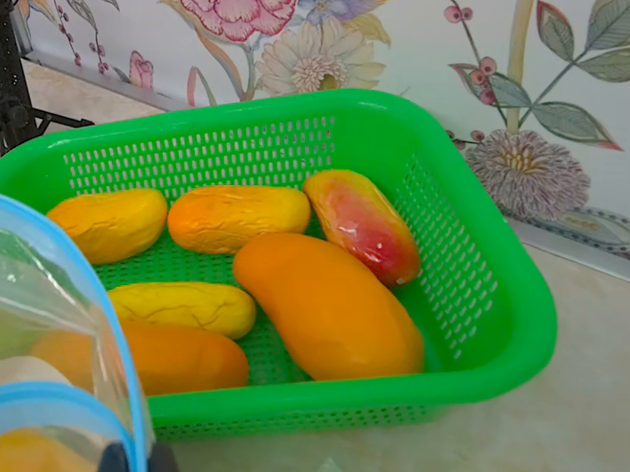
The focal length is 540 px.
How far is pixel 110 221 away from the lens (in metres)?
0.428

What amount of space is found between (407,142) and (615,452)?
0.218 m

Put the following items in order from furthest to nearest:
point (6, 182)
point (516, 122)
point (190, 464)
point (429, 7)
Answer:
point (516, 122) → point (429, 7) → point (6, 182) → point (190, 464)

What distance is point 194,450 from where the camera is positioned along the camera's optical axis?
1.218 feet

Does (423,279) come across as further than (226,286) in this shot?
Yes

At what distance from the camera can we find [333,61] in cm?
53.2

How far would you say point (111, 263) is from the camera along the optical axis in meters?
0.447

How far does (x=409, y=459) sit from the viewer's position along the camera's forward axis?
0.382 m

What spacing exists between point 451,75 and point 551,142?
88 mm

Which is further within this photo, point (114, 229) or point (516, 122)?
point (516, 122)

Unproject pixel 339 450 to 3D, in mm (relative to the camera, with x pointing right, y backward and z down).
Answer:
(9, -380, 127)

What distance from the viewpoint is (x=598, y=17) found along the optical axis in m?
0.425

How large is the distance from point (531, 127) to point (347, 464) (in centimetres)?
28.8

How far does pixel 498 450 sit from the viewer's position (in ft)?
1.282

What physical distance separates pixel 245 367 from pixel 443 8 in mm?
304

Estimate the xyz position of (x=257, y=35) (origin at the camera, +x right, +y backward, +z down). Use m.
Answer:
(-0.060, -0.551, -0.195)

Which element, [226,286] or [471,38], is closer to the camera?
[226,286]

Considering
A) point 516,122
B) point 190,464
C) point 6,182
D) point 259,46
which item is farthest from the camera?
point 259,46

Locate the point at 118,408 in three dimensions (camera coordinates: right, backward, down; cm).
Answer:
(-3.2, -8.7, 2.7)

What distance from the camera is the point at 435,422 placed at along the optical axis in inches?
15.69

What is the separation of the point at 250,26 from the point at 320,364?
34.0 cm

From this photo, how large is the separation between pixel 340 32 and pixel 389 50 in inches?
1.83

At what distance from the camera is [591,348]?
44.5 centimetres
